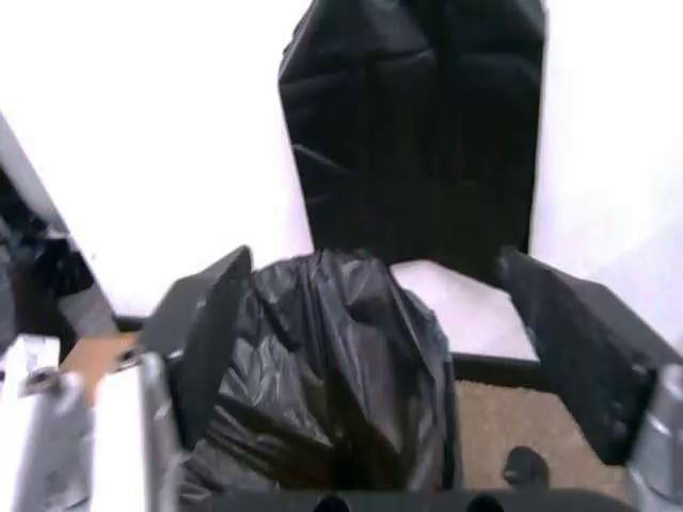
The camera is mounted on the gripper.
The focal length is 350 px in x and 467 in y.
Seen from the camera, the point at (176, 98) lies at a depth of 54 centimetres.
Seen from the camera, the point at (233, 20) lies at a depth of 46 centimetres.
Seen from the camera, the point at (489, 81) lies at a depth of 37 centimetres.
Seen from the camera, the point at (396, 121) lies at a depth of 43 centimetres.
